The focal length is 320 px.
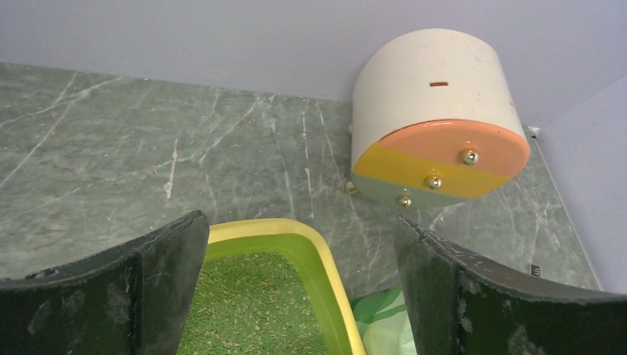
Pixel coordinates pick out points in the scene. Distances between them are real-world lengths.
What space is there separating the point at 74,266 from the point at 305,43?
50.7 cm

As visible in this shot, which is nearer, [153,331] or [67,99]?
[153,331]

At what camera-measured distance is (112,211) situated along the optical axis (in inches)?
17.82

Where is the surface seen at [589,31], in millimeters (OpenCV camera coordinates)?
(482, -257, 549)

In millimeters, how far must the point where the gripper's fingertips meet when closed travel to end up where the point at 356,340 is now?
245

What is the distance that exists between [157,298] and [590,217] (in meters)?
0.921

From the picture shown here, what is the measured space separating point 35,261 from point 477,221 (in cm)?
71.9

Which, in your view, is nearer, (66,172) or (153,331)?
(153,331)

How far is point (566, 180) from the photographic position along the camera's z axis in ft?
2.526

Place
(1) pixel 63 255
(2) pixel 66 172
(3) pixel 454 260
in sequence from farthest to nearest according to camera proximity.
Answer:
1. (2) pixel 66 172
2. (1) pixel 63 255
3. (3) pixel 454 260

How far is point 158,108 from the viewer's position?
1.780 ft

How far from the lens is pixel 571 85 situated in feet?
2.242

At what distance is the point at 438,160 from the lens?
1.396ft

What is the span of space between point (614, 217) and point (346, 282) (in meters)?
0.621

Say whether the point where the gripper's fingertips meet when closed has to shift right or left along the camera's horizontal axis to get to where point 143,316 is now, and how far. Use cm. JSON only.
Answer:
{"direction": "left", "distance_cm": 4.3}

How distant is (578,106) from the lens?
0.750 meters

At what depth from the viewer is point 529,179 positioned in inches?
28.75

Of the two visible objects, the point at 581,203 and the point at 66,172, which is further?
the point at 581,203

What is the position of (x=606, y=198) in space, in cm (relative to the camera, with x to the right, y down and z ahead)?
(64.2, 4.2, 68.9)

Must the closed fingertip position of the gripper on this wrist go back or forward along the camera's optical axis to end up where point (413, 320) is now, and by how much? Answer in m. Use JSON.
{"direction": "back", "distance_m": 0.032}

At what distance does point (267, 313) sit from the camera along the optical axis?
438 millimetres

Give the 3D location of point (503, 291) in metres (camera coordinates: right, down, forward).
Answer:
(0.038, 0.022, 0.063)

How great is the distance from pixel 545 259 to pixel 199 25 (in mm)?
772

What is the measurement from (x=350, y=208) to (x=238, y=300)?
0.242 m

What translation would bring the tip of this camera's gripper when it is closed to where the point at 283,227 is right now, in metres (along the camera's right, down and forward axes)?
(-0.026, 0.036, 0.206)

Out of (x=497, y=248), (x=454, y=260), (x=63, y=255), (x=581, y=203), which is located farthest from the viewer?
(x=581, y=203)

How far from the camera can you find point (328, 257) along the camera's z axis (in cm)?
36.2
